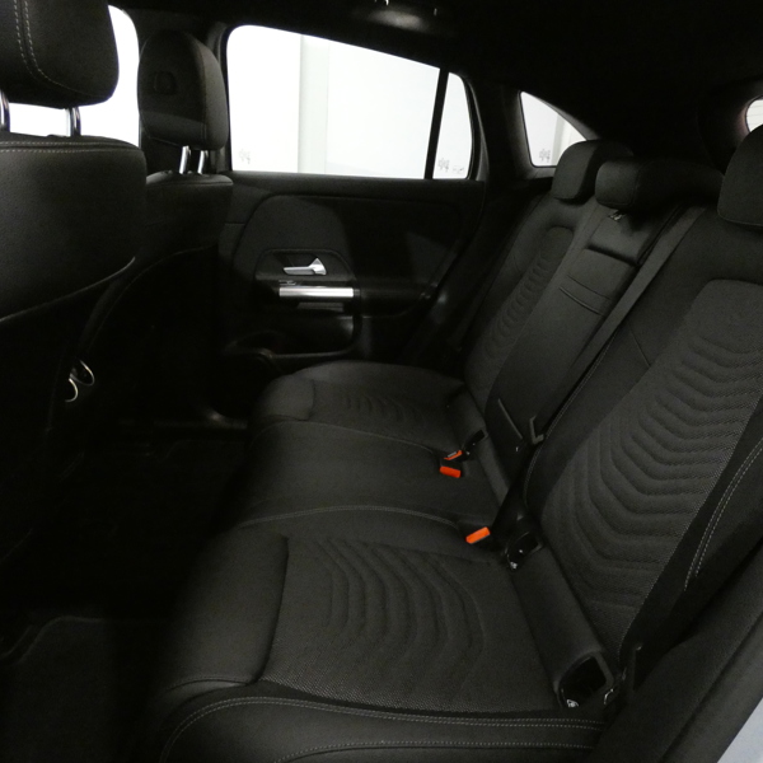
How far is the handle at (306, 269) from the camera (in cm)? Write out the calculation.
Endpoints: (282, 269), (325, 269)
Real size ~ 12.4 cm
Size in pixels = 325 - 282 = 43 px
Focal length ~ 590 px
Depth = focal length * real size / size in pixels = 590 * 12.4 / 43 = 170.1 cm
